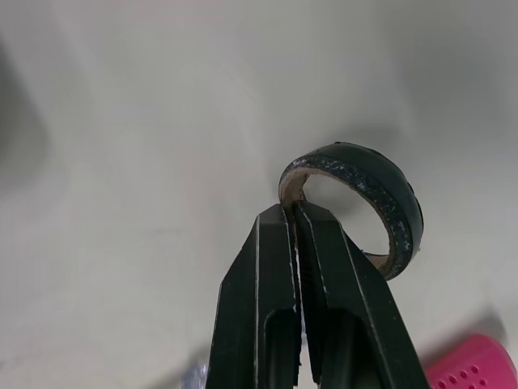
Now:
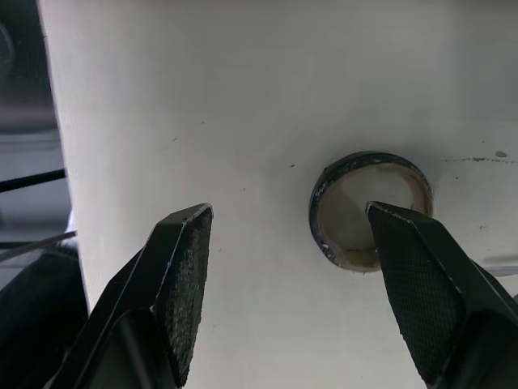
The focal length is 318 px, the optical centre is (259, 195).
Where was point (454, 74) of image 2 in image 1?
out of view
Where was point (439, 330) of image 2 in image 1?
on the gripper
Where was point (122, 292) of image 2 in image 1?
on the gripper
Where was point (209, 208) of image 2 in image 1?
on the gripper
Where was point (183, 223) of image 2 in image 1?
on the gripper
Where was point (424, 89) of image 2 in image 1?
out of view
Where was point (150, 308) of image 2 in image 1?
on the gripper
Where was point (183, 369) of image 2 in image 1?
on the gripper
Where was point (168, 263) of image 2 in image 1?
on the gripper
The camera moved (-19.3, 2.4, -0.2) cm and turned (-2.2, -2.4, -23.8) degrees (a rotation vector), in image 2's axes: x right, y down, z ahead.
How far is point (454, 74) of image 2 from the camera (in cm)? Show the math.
Same point in image 1: out of view, so can't triangulate
Depth by eye ≈ 10.1 cm
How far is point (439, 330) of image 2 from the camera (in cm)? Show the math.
Same point in image 1: it moves with the camera, so can't triangulate
Depth by eye ≈ 6.4 cm
